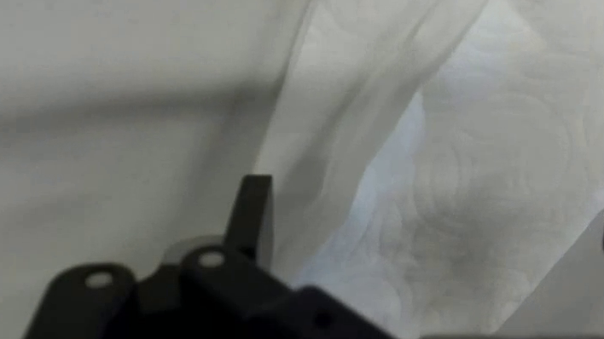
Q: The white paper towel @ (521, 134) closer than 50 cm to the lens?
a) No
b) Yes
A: b
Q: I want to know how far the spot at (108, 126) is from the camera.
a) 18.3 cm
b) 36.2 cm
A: a
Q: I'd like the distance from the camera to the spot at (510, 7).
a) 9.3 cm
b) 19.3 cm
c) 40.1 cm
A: b
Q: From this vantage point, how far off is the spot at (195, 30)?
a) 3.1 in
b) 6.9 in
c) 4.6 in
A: b
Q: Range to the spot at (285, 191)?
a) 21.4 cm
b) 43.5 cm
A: a
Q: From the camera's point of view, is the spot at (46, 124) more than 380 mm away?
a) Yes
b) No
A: b
